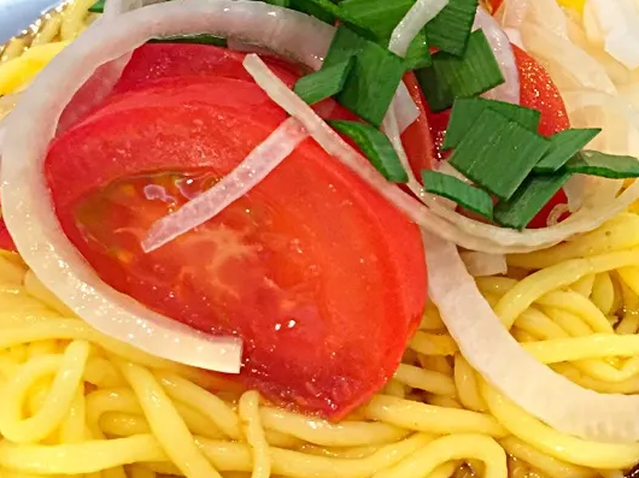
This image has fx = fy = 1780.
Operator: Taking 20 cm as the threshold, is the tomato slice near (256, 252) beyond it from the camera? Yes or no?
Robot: yes
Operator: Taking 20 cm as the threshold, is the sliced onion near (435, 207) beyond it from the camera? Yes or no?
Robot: yes
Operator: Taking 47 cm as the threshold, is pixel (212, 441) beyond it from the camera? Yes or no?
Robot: no
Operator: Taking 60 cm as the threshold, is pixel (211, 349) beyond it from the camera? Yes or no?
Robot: no
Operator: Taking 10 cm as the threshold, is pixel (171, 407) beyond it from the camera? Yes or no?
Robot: yes
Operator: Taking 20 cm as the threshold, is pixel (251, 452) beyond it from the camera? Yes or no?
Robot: yes
